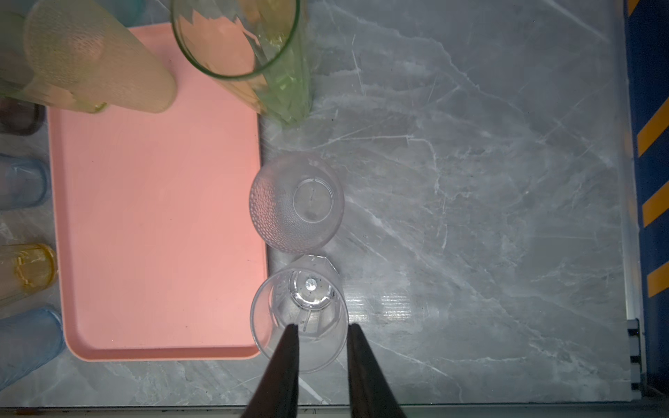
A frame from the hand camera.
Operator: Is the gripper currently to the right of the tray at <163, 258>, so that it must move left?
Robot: yes
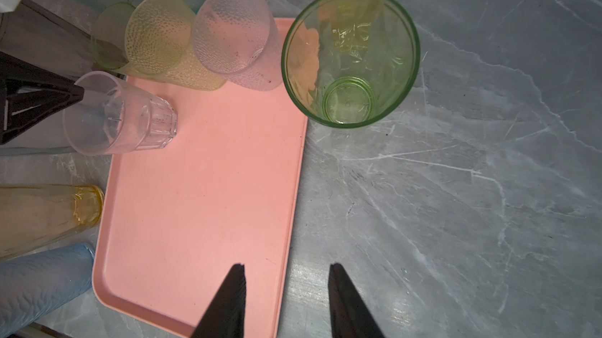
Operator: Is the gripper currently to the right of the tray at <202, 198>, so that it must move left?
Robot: yes
